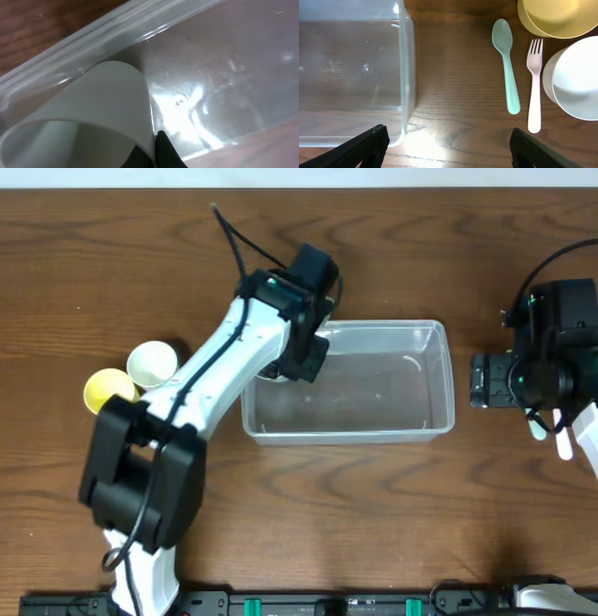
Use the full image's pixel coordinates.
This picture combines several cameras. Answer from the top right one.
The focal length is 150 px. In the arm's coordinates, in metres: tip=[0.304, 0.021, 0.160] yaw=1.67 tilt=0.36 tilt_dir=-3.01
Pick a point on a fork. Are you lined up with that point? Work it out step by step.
Fork: at (535, 84)
Where the gripper would land: (448, 96)
Offset right in the image ≈ 0.147 m
Offset up in the image ≈ 0.023 m
Image right, in the arm's axes = (cos(yaw), sin(yaw)) = (cos(1.67), sin(1.67)) = (-0.099, 0.995)
Image up, in the arm's axes = (-sin(yaw), cos(yaw)) = (-0.995, -0.099)
Move = offset right × image right + offset up × image up = 0.147 × (-0.099, 0.995) + 0.023 × (-0.995, -0.099) = (-0.037, 0.144) m
Goal = tip + move = (0.304, 0.021) + (-0.037, 0.144) = (0.267, 0.165) m
Length of the move = √((-0.037)² + 0.144²) = 0.149 m
Lined up (within 0.02 m)? 0.149 ≥ 0.02, so no
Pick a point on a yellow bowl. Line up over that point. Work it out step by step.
Yellow bowl: at (556, 17)
Where the gripper would land: (448, 96)
Offset right in the image ≈ 0.176 m
Offset up in the image ≈ 0.134 m
Image right, in the arm's axes = (cos(yaw), sin(yaw)) = (cos(1.67), sin(1.67)) = (-0.099, 0.995)
Image up, in the arm's axes = (-sin(yaw), cos(yaw)) = (-0.995, -0.099)
Move = offset right × image right + offset up × image up = 0.176 × (-0.099, 0.995) + 0.134 × (-0.995, -0.099) = (-0.151, 0.162) m
Goal = tip + move = (0.304, 0.021) + (-0.151, 0.162) = (0.153, 0.183) m
Length of the move = √((-0.151)² + 0.162²) = 0.221 m
Already lined up (within 0.02 m)? 0.221 ≥ 0.02, so no
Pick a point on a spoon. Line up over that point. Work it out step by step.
Spoon: at (507, 65)
Where the gripper would land: (448, 96)
Offset right in the image ≈ 0.099 m
Offset up in the image ≈ 0.054 m
Image right, in the arm's axes = (cos(yaw), sin(yaw)) = (cos(1.67), sin(1.67)) = (-0.099, 0.995)
Image up, in the arm's axes = (-sin(yaw), cos(yaw)) = (-0.995, -0.099)
Move = offset right × image right + offset up × image up = 0.099 × (-0.099, 0.995) + 0.054 × (-0.995, -0.099) = (-0.064, 0.093) m
Goal = tip + move = (0.304, 0.021) + (-0.064, 0.093) = (0.240, 0.114) m
Length of the move = √((-0.064)² + 0.093²) = 0.113 m
Already lined up (within 0.02 m)? 0.113 ≥ 0.02, so no
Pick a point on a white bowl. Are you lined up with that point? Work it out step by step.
White bowl: at (575, 79)
Where the gripper would land: (448, 96)
Offset right in the image ≈ 0.215 m
Offset up in the image ≈ 0.030 m
Image right, in the arm's axes = (cos(yaw), sin(yaw)) = (cos(1.67), sin(1.67)) = (-0.099, 0.995)
Image up, in the arm's axes = (-sin(yaw), cos(yaw)) = (-0.995, -0.099)
Move = offset right × image right + offset up × image up = 0.215 × (-0.099, 0.995) + 0.030 × (-0.995, -0.099) = (-0.051, 0.211) m
Goal = tip + move = (0.304, 0.021) + (-0.051, 0.211) = (0.253, 0.232) m
Length of the move = √((-0.051)² + 0.211²) = 0.217 m
Lined up (within 0.02 m)? 0.217 ≥ 0.02, so no
